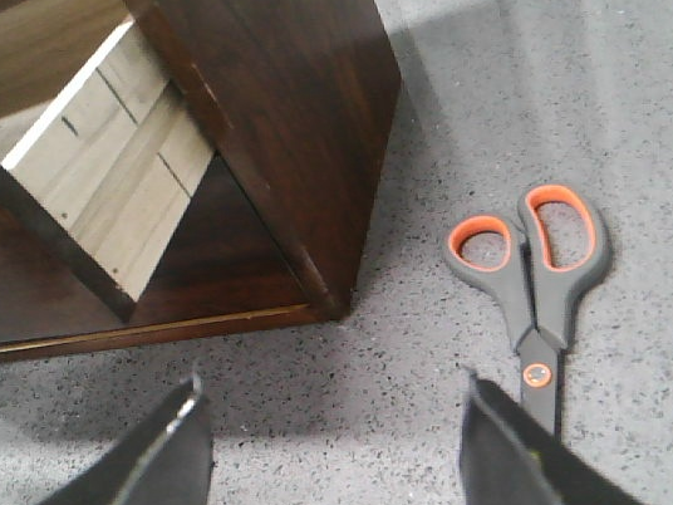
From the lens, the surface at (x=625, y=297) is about 24.5 centimetres away.
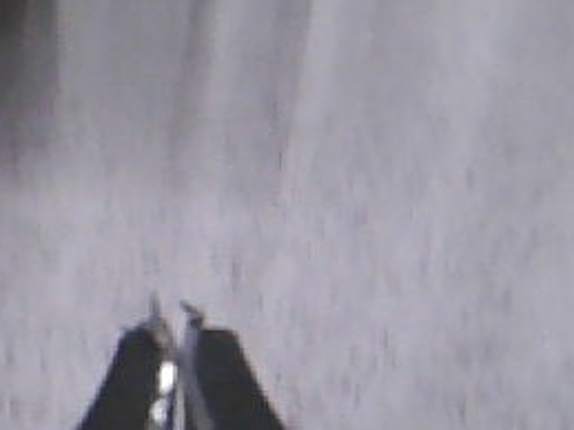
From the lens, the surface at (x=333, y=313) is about 24.5 centimetres away.
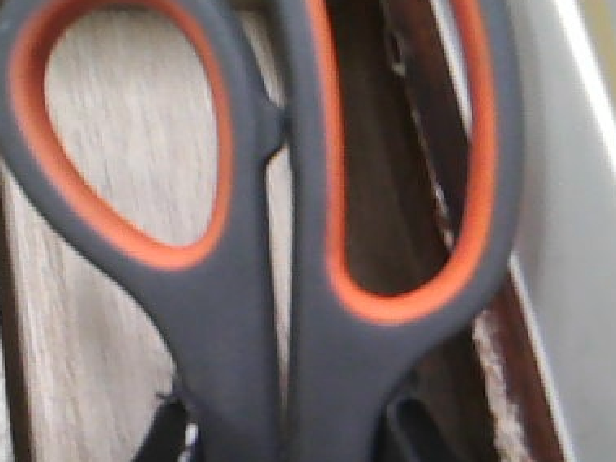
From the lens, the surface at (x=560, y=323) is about 11.8 centimetres away.
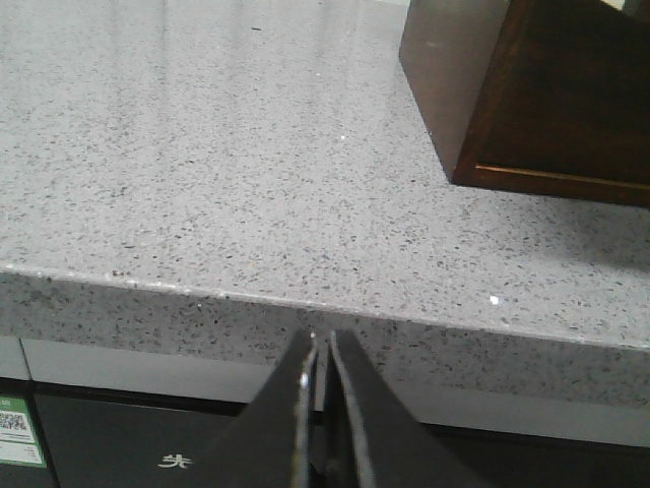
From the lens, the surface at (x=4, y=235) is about 20.2 centimetres away.
